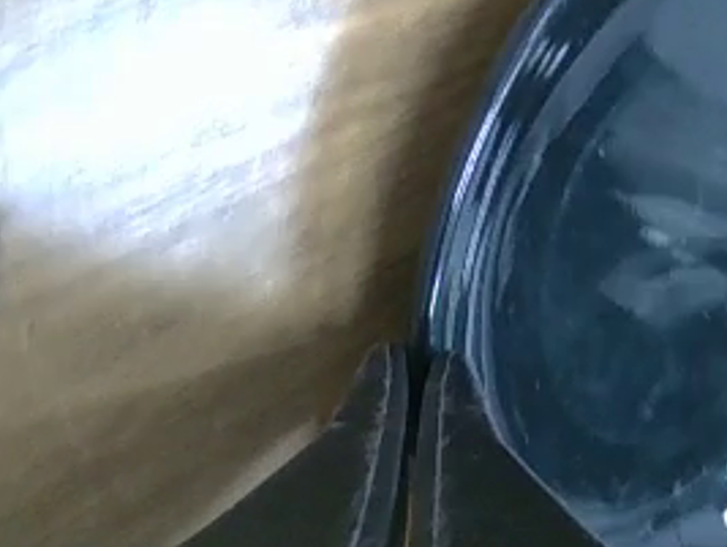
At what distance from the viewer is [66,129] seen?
0.402 feet

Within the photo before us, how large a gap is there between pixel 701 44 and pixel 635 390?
2.53 inches

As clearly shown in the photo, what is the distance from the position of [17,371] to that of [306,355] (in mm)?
40

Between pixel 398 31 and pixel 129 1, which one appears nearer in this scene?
pixel 129 1

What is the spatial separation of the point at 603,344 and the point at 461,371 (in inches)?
2.46

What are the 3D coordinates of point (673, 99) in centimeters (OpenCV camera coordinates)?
(5.5, -3.1, 18.4)

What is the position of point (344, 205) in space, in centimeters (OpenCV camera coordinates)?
(-0.2, -1.0, 14.9)

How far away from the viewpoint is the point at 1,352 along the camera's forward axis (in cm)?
12.5

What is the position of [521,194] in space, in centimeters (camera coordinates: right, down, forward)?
(2.5, -1.2, 16.4)

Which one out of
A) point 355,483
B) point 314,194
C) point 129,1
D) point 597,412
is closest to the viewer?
point 355,483

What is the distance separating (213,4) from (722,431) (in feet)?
0.444

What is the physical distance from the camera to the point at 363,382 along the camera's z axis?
129 millimetres

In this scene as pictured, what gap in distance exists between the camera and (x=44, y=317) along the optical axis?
0.127 meters

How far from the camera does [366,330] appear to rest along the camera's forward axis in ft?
0.517

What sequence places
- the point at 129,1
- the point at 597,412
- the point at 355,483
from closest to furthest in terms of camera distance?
the point at 355,483 < the point at 129,1 < the point at 597,412

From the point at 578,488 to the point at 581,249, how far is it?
0.140 feet

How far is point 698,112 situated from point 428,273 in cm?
7.6

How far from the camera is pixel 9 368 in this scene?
126mm

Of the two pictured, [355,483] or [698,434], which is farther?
[698,434]

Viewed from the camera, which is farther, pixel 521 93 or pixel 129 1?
pixel 521 93

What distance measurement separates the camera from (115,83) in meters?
0.124

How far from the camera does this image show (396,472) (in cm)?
10.1

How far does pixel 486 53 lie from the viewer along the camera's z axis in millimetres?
158
